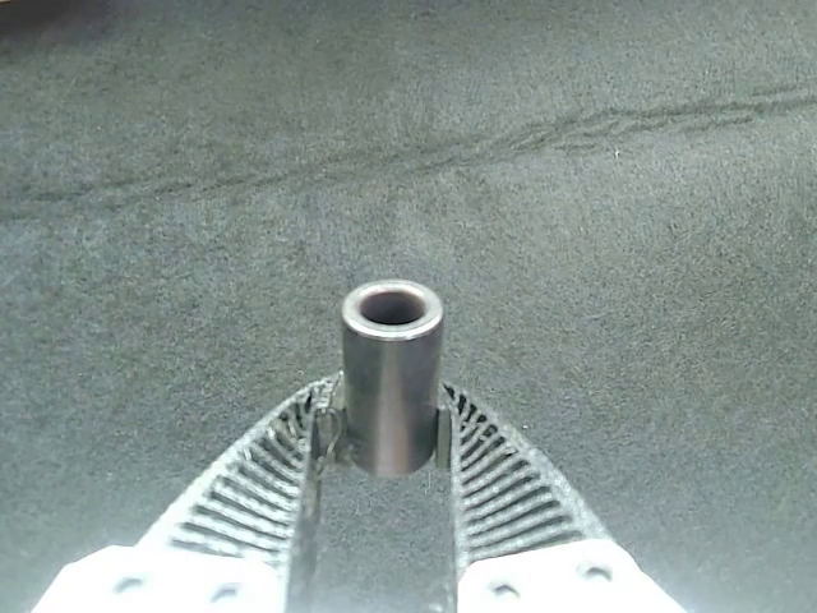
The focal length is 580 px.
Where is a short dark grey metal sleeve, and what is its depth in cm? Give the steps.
Pixel: (392, 318)
Edge pixels: (392, 280), (392, 475)
Apparent size = 475 - 280 = 195 px
Actual size ≈ 4.0 cm
Depth = focal length × actual size / apparent size = 580 × 4.0 / 195 = 11.9 cm
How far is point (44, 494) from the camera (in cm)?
17.6
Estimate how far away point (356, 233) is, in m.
0.223
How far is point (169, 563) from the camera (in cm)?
7.6
